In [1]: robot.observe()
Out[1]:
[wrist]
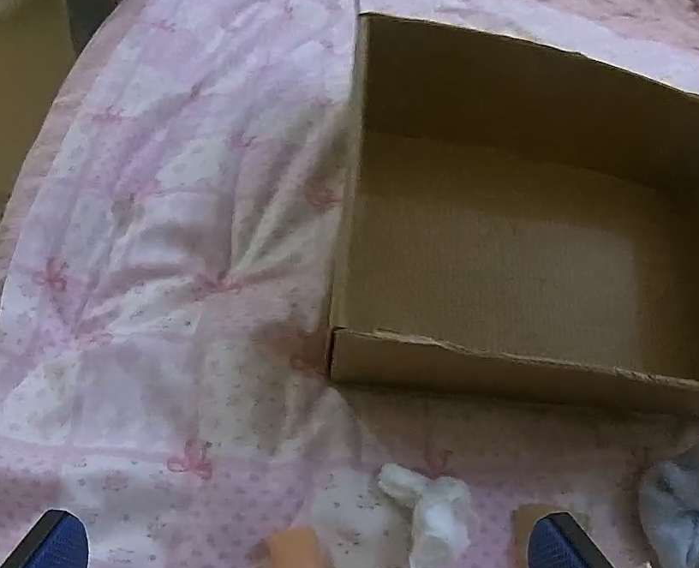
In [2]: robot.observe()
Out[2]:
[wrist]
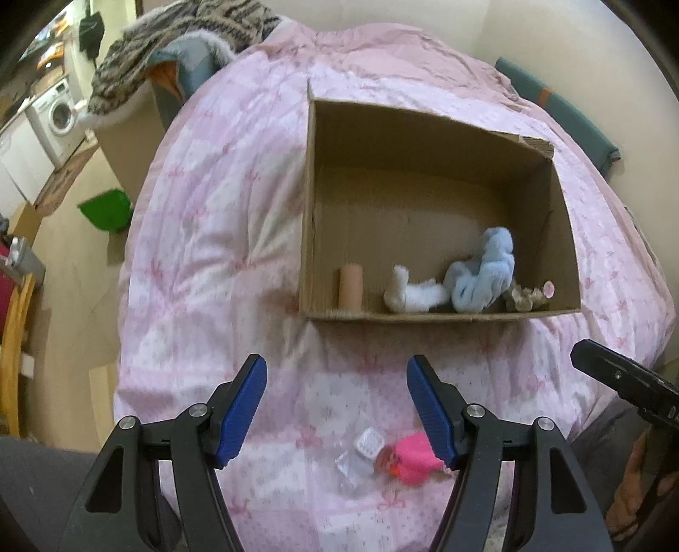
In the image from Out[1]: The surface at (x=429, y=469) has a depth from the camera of 253 millimetres.
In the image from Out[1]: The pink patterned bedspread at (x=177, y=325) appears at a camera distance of 282 millimetres.
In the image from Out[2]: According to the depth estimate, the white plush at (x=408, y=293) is 248 millimetres from the camera.
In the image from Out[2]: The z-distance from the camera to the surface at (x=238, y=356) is 221 millimetres.
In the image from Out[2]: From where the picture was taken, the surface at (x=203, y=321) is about 228 millimetres away.
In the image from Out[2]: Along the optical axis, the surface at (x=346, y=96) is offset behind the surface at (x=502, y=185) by 214 millimetres.
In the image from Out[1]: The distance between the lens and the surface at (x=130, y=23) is 420 millimetres.
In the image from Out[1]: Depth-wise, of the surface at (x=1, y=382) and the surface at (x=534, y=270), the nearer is the surface at (x=1, y=382).
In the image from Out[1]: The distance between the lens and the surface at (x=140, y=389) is 258 millimetres.
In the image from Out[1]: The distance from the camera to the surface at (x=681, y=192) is 357 millimetres.
